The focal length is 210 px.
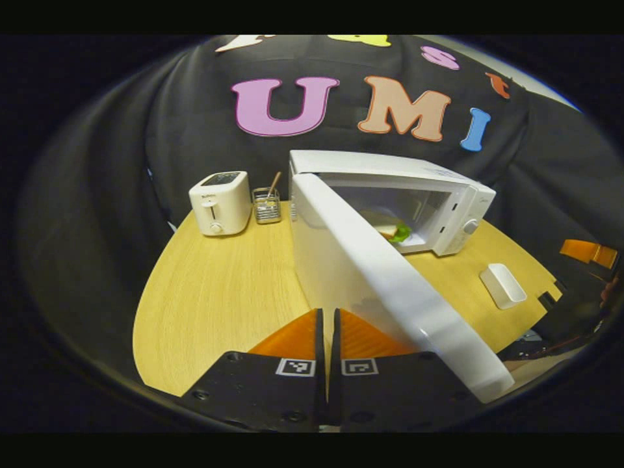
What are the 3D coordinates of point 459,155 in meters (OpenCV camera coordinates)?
(0.581, -0.363, 0.618)

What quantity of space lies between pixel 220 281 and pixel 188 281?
7.2 cm

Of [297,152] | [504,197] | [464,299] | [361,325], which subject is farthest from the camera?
[504,197]

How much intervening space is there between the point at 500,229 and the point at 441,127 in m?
0.672

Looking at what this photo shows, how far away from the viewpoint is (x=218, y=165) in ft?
2.011

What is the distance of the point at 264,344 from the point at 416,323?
0.078 metres

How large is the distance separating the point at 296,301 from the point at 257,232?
0.272m

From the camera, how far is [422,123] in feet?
1.845

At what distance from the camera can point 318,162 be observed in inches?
12.98

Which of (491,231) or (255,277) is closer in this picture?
(255,277)

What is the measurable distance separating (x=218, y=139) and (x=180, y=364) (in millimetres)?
678

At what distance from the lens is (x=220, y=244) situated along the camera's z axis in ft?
1.624

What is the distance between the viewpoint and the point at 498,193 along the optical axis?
0.642 m

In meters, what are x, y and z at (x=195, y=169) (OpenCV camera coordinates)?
(-0.401, -0.248, 0.596)

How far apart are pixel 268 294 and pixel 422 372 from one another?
0.343 metres

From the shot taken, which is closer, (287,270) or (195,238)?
(287,270)

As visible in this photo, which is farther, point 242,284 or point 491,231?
point 491,231

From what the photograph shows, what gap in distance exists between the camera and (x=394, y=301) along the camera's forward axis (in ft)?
0.317

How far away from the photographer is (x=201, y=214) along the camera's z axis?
46.4cm

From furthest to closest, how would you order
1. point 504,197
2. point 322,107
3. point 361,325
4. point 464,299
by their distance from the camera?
1. point 504,197
2. point 322,107
3. point 464,299
4. point 361,325

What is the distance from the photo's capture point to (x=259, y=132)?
22.53 inches

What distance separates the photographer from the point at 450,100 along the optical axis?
48.3cm

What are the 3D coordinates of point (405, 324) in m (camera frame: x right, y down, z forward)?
(0.045, 0.051, 0.086)
